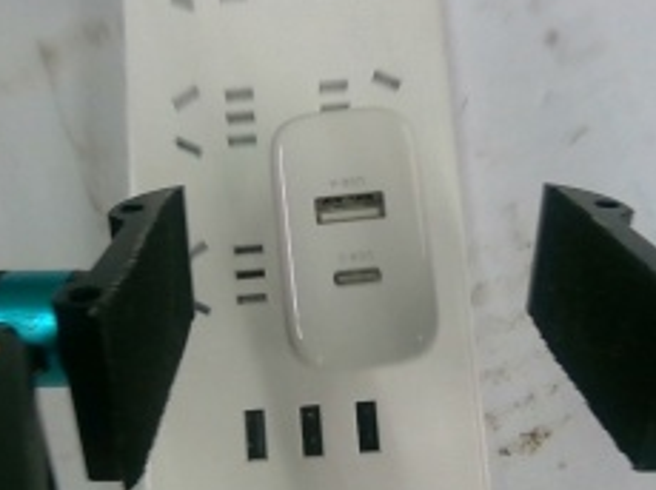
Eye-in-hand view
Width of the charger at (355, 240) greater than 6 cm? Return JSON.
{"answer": false}
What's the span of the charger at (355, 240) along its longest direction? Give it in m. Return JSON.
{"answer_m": 0.067}
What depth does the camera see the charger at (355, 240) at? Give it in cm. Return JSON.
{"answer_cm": 16.0}
